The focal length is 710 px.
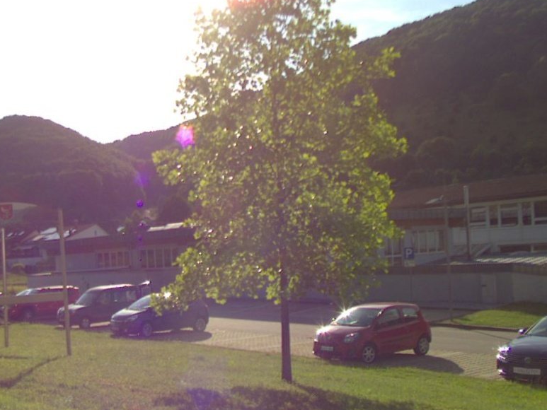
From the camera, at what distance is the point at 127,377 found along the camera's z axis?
36.2 ft

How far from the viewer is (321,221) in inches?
476

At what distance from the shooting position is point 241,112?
1177 centimetres

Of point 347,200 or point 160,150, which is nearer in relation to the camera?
point 160,150

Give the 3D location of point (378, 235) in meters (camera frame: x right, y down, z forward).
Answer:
(1.53, 0.47, 11.25)

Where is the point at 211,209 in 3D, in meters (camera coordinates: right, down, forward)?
(-1.00, 0.07, 11.51)

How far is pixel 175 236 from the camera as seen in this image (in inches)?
1868

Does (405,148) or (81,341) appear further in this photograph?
(81,341)

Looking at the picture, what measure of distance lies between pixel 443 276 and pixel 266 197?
26.5 metres

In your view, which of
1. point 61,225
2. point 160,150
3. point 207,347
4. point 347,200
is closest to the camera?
point 160,150

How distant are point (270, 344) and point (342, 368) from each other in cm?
661

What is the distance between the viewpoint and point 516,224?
58996mm

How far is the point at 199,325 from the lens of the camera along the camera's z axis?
28.1 meters

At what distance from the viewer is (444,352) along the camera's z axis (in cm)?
2173

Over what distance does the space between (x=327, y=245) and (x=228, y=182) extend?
1850 mm

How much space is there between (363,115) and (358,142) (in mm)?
2705

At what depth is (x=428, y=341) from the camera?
69.7 feet

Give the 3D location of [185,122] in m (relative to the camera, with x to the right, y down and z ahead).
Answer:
(-1.65, -1.49, 13.16)

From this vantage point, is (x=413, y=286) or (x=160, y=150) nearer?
(x=160, y=150)

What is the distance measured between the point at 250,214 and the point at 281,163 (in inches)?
40.2

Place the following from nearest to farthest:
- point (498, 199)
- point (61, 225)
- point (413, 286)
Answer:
1. point (61, 225)
2. point (413, 286)
3. point (498, 199)

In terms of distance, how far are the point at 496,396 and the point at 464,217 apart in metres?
36.3

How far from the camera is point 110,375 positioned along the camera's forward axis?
11.7 meters
